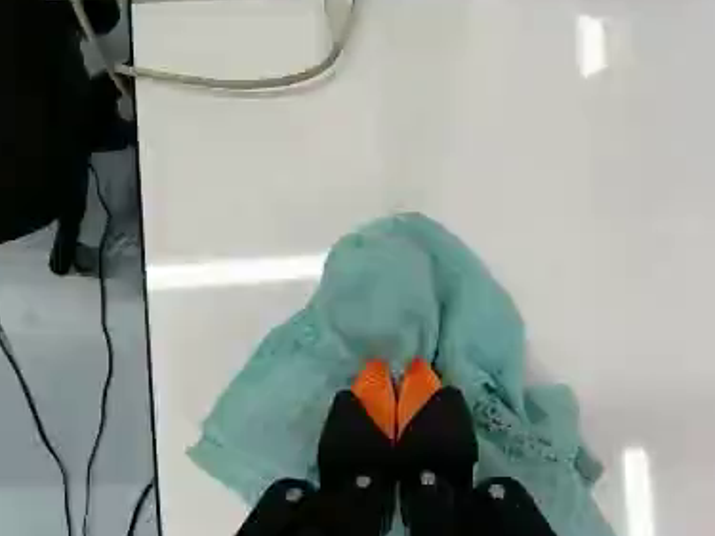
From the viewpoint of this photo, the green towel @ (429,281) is 20.3 cm away.
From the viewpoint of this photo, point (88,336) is 105.2 cm away.
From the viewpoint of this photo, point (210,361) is 23.1 cm away.
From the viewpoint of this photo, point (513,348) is 19.9 cm away.
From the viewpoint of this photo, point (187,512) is 22.3 cm away.
